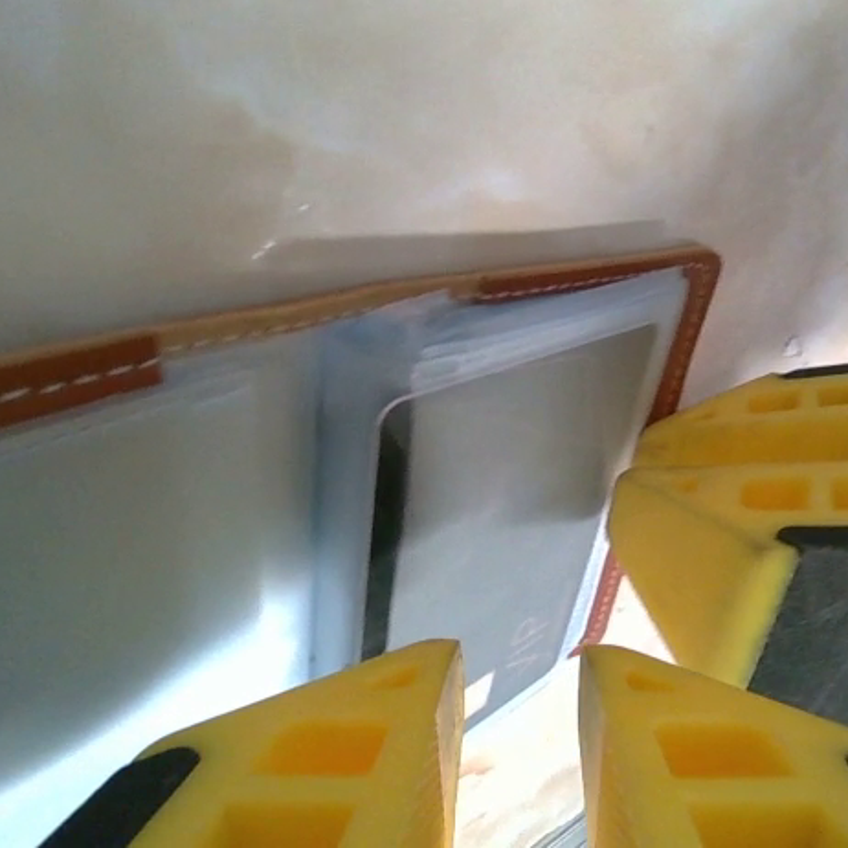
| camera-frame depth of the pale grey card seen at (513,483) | 114 millimeters |
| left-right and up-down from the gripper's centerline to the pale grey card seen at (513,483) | 2 millimeters to the left; 12 millimeters up |
